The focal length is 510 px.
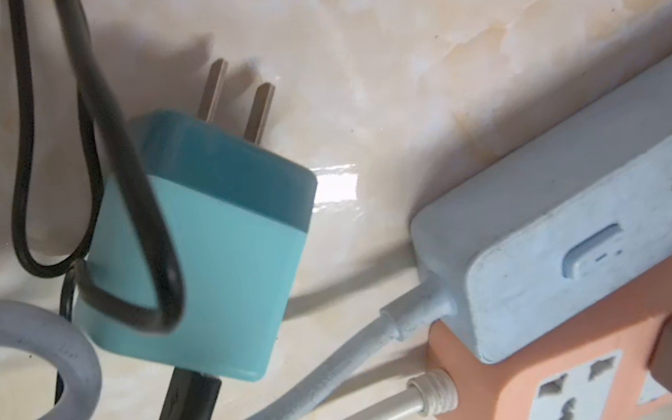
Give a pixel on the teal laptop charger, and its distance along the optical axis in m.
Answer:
(198,254), 0.094 m

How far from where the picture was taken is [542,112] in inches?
6.75

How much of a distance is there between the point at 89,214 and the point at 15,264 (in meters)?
0.021

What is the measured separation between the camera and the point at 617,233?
0.162m

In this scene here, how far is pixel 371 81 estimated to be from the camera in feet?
0.450

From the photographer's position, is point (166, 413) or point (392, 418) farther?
point (392, 418)

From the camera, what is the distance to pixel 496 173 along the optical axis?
0.543 feet

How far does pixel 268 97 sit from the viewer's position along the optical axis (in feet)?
0.403

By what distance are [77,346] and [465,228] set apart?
0.106 metres

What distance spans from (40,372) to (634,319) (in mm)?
180

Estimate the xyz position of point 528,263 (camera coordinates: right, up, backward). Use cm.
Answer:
(4.8, -1.4, -15.4)

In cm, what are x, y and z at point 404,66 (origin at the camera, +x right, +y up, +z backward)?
(1.5, 3.4, -14.1)

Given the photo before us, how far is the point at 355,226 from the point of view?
0.155 meters

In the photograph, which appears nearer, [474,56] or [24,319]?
[24,319]

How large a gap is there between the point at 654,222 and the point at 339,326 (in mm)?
90

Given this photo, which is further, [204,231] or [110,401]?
[110,401]

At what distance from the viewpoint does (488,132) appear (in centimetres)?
16.4

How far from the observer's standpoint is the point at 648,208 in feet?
0.546
